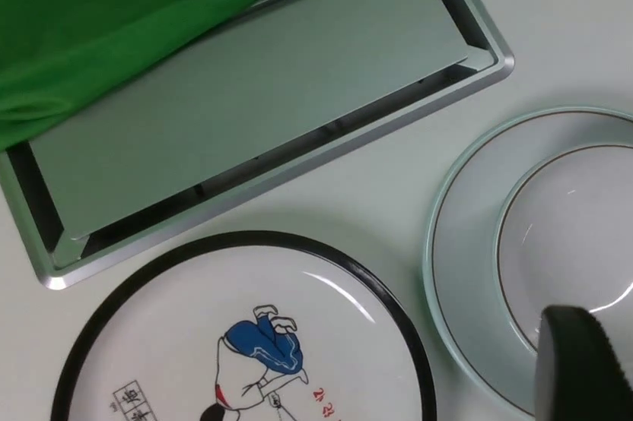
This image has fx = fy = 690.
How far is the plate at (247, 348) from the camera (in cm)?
34.1
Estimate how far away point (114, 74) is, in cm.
38.2
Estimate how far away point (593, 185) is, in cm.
39.4
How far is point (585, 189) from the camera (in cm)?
39.4
